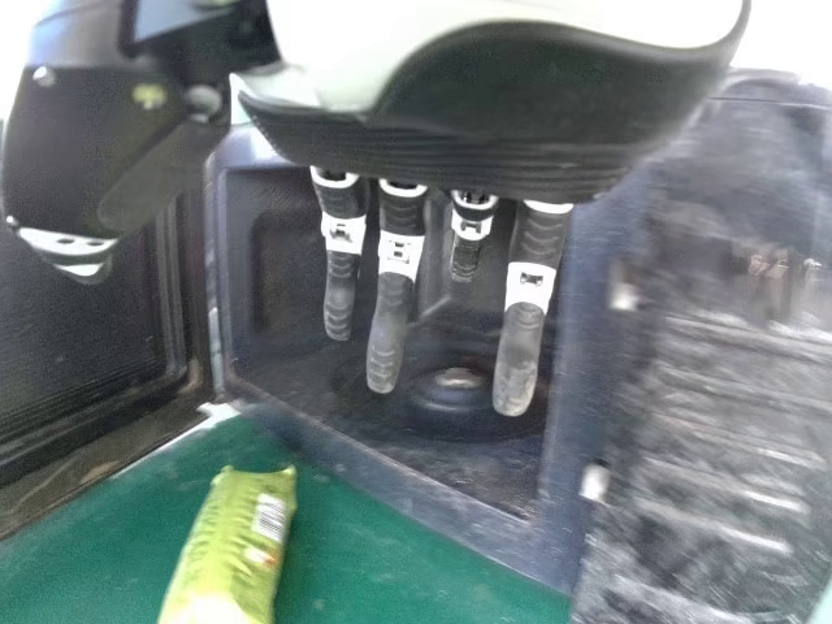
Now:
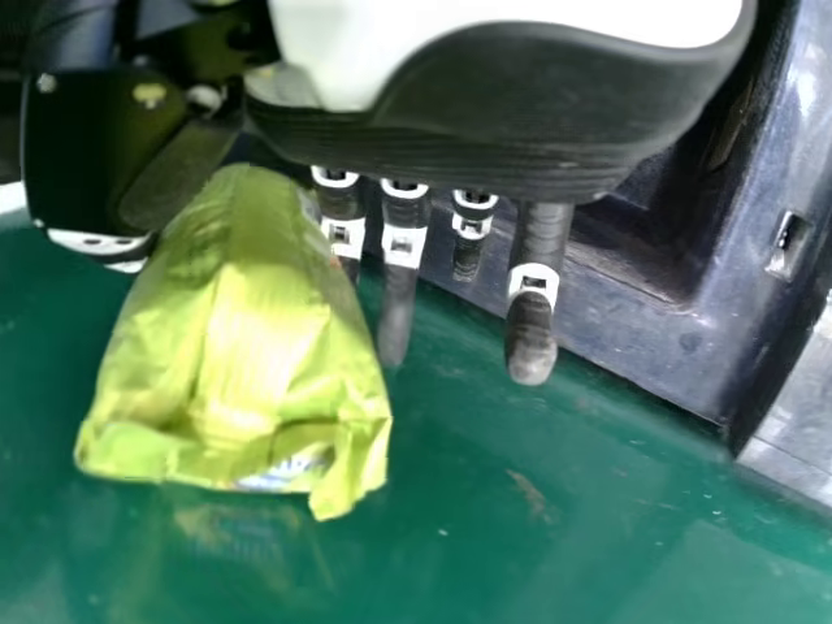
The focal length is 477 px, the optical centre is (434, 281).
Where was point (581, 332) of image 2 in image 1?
[474, 539]
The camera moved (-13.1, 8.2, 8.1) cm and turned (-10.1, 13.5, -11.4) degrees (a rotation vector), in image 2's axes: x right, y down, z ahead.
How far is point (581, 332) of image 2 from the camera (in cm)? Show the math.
Same point in image 1: (474, 539)
Lens distortion: too large to triangulate
Depth by eye ≈ 20.4 cm
